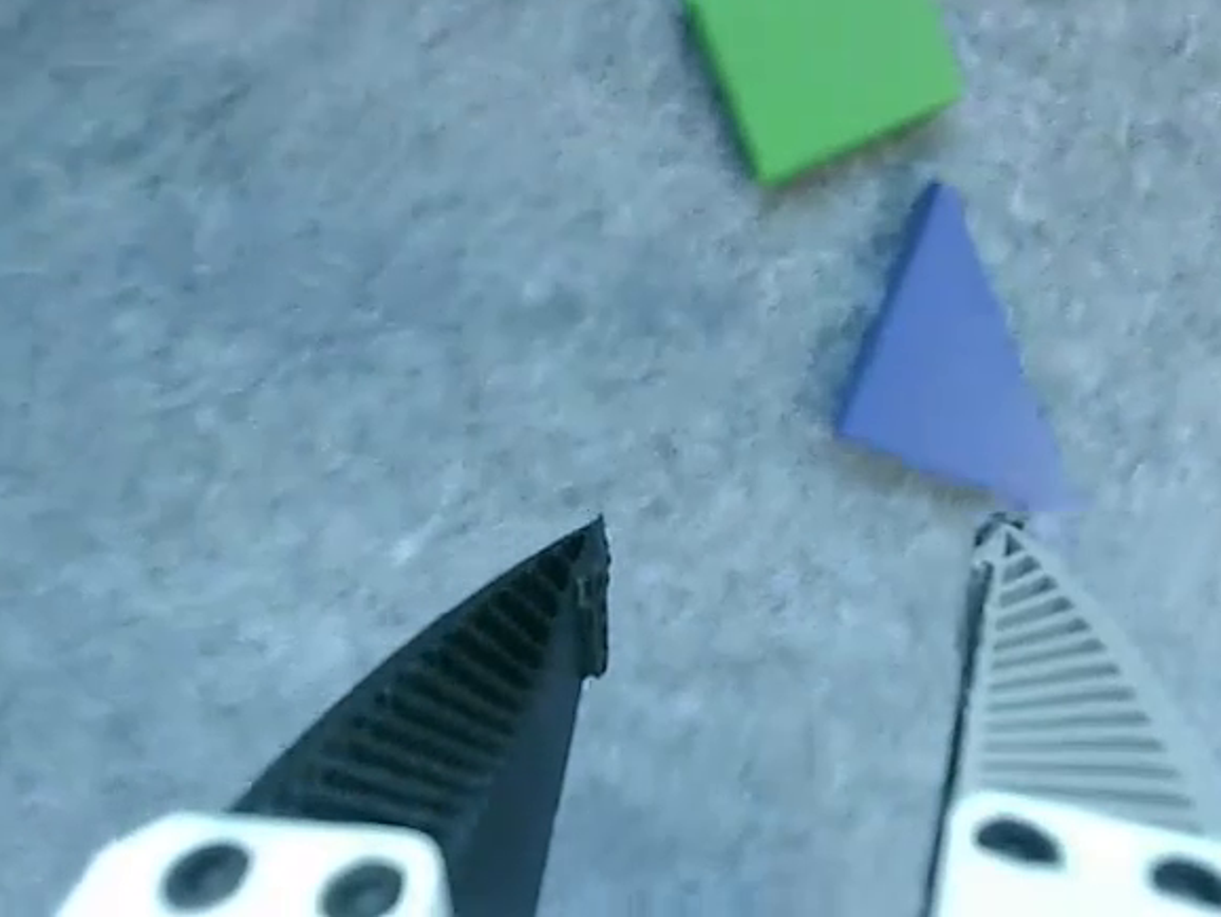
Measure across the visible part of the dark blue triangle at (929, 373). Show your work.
True span ≈ 3.2 cm
Endpoints: (836, 411), (1015, 340)
Span in pixels = √((1015 - 836)² + (411 - 340)²) = 193 px
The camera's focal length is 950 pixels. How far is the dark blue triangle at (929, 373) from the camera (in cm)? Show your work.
Distance from the camera = focal length · true span / span in pixels = 950 · 3.2 / 193 = 15.8 cm
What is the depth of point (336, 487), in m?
0.19
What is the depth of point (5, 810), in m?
0.21
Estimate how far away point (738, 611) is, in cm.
18.5
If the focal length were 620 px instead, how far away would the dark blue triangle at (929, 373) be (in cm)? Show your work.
Distance from the camera = focal length · true span / span in pixels = 620 · 3.2 / 193 = 10.3 cm
